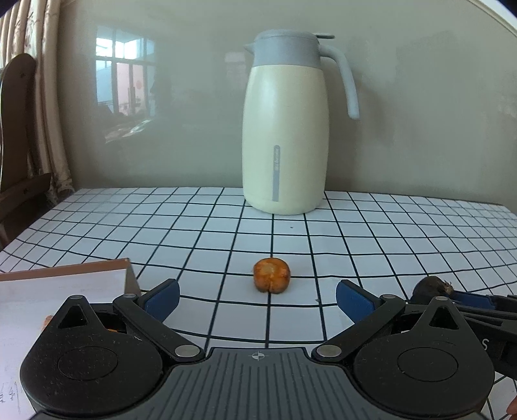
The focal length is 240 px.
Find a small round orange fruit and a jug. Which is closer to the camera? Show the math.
Small round orange fruit: at (271, 273), depth ≈ 21.5 cm
Jug: at (286, 105), depth ≈ 28.3 cm
Depths: 21.5 < 28.3
Answer: small round orange fruit
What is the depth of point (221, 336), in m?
0.178
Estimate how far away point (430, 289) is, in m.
0.157
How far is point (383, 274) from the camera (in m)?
0.238
